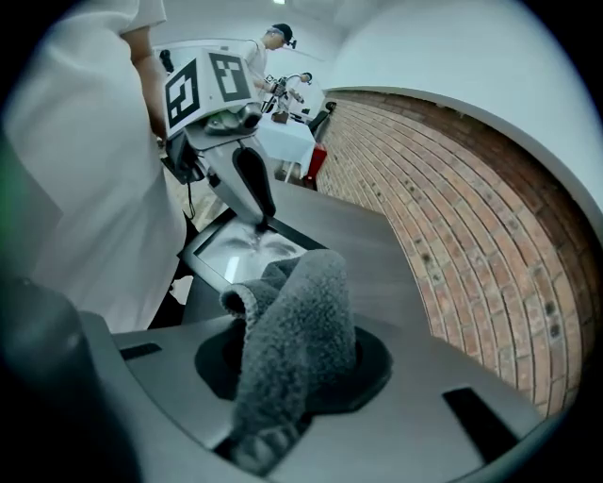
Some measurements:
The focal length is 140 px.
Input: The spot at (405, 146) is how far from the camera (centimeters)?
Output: 67.4 centimeters
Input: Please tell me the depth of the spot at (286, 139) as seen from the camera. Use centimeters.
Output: 118.5 centimeters
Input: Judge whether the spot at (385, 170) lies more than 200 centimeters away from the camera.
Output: no
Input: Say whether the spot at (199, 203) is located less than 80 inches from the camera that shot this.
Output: yes
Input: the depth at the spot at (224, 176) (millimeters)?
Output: 130 millimeters
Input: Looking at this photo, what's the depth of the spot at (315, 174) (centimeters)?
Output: 212.8 centimeters
